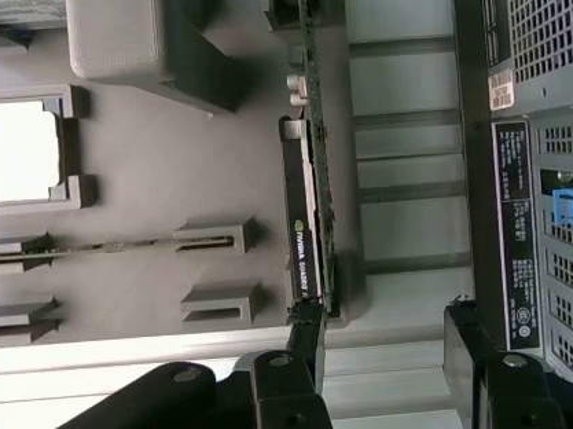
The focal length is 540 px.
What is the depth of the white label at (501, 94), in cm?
25.5
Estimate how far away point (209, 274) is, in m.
0.290
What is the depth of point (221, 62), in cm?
26.4
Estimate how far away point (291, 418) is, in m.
0.083
